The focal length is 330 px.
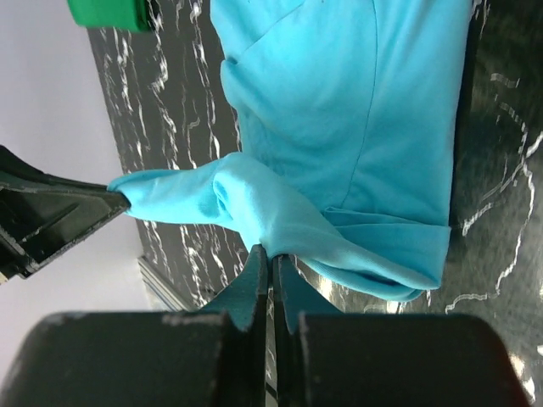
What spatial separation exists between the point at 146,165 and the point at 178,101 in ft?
0.639

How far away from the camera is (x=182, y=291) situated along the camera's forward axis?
0.677 metres

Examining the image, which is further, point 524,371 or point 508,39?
point 524,371

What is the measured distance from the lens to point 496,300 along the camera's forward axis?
0.708 ft

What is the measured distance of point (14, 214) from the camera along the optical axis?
24.6 cm

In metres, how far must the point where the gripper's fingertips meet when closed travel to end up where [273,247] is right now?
0.016

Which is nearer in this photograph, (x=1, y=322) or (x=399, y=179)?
(x=399, y=179)

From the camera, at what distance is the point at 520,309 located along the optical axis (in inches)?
8.15

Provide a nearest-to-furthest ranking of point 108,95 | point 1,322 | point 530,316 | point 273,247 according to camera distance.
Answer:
point 273,247 < point 530,316 < point 108,95 < point 1,322

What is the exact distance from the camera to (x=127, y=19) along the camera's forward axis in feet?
1.315

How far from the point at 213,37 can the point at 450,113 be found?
0.779 feet

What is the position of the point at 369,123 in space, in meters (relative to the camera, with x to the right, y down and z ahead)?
(0.063, -0.055, 0.219)

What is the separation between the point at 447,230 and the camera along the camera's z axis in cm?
21.1

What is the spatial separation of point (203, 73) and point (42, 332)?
0.364 m

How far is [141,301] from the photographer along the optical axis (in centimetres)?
90.0

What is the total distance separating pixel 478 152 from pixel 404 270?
3.22 inches

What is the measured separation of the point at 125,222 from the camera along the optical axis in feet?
2.491

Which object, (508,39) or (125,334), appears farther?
(508,39)

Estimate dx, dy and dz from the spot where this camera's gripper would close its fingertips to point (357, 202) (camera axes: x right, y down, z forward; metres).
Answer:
(0.060, -0.023, 0.086)

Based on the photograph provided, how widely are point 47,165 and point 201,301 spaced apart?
38.3cm

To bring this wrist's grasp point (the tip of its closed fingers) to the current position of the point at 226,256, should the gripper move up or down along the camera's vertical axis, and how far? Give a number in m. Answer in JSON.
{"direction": "down", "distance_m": 0.051}

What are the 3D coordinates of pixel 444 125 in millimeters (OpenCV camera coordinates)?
(98, -48, 191)

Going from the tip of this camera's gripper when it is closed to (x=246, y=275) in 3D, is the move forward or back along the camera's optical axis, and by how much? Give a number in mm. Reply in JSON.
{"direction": "back", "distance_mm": 46}

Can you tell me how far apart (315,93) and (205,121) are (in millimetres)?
186

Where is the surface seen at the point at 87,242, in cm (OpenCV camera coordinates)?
(-40.8, 7.8, 72.0)

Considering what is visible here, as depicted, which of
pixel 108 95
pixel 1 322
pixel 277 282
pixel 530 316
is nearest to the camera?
pixel 277 282

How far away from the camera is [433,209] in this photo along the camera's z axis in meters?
0.211
